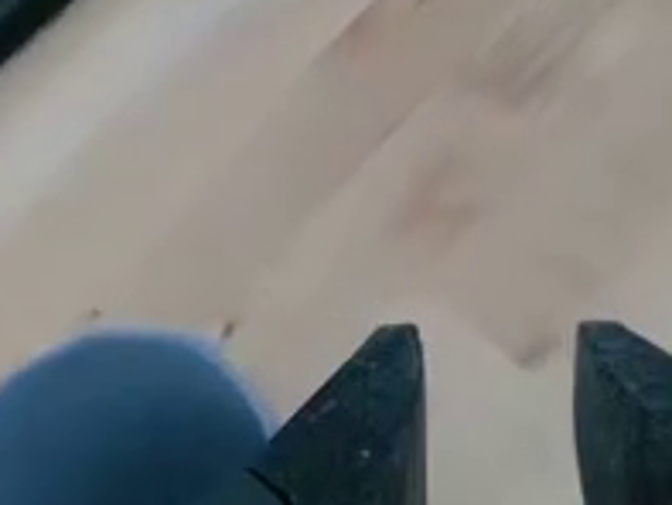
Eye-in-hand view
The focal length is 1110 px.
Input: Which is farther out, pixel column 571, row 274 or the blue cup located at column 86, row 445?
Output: Pixel column 571, row 274.
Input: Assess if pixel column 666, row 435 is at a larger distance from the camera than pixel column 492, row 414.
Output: No.
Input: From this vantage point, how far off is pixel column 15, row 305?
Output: Roughly 388 millimeters.
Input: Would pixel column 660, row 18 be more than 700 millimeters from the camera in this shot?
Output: No.
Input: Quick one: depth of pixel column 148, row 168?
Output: Roughly 399 millimeters.
